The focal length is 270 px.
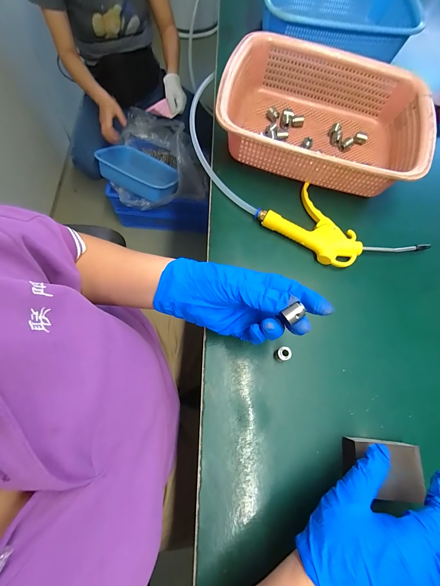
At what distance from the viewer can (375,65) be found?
0.405m

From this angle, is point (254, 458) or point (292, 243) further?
point (292, 243)

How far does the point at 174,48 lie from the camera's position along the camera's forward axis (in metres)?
0.960

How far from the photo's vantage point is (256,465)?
27.6cm

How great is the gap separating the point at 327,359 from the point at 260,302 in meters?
0.147

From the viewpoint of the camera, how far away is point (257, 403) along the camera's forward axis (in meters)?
0.298

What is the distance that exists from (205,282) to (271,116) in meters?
0.349

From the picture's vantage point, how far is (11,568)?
14.4 centimetres

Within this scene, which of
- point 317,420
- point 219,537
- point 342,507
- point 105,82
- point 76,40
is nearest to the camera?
point 342,507

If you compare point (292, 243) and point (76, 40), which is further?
point (76, 40)

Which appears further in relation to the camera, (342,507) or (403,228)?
(403,228)

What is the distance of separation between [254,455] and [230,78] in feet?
1.548

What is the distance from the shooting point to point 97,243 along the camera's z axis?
312 millimetres

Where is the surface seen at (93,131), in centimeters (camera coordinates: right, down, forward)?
(-48.2, -61.5, 103.0)

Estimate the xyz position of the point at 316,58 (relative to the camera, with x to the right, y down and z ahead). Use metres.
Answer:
(0.147, -0.357, 0.415)

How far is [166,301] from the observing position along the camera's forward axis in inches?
10.92

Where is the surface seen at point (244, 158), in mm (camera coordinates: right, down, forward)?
(36, -195, 393)

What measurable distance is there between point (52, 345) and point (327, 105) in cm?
53.6

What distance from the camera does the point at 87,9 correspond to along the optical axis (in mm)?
855

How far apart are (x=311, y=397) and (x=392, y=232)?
0.859 feet

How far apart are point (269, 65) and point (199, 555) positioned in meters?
0.645

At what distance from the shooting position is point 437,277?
37.3cm

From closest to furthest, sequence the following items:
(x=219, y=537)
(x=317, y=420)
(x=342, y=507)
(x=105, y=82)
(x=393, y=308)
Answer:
(x=342, y=507), (x=219, y=537), (x=317, y=420), (x=393, y=308), (x=105, y=82)
